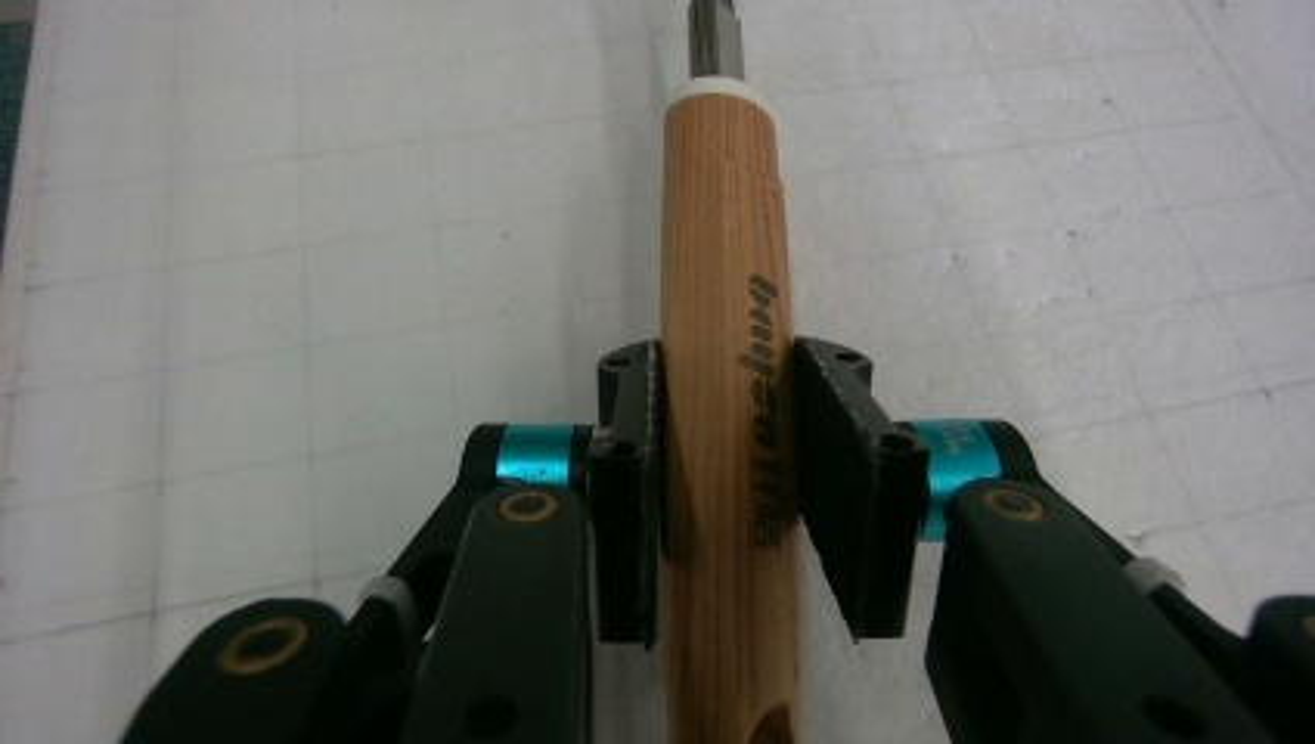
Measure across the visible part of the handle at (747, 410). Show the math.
Real span ≈ 1.5 cm
Opposite edges: (669, 411), (790, 410)
Apparent span = √((790 − 669)² + (411 − 410)²) = 121 px
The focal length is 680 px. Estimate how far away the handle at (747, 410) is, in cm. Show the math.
Distance = focal length × real span ÷ apparent span = 680 × 1.5 ÷ 121 = 8.4 cm
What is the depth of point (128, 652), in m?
0.098
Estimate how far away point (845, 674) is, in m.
0.102
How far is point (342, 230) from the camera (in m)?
0.123
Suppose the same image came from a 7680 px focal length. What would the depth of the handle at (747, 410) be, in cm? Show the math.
Distance = focal length × real span ÷ apparent span = 7680 × 1.5 ÷ 121 = 95.2 cm
